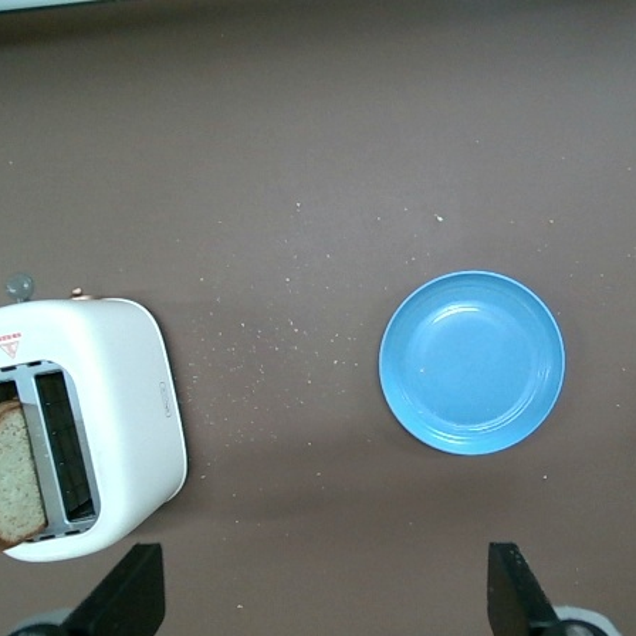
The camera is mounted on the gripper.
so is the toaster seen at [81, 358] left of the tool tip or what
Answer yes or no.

Yes

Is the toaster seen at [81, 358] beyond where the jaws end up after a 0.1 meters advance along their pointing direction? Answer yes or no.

Yes

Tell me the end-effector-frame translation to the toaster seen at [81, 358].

Left by 0.223 meters, up by 0.027 meters, forward by 0.292 meters

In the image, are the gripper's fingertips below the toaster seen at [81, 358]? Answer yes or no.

Yes

